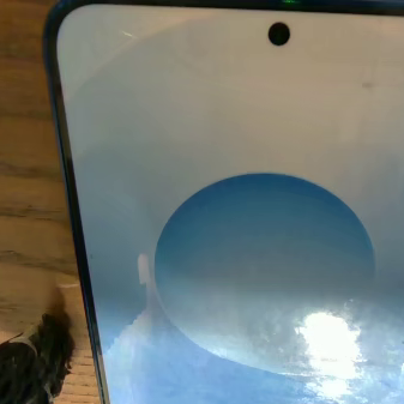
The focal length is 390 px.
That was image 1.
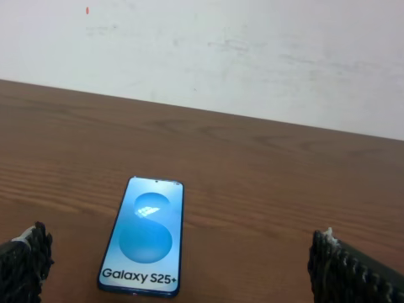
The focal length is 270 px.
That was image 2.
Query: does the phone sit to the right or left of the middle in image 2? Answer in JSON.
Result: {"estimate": "left"}
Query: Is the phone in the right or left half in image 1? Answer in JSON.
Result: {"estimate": "right"}
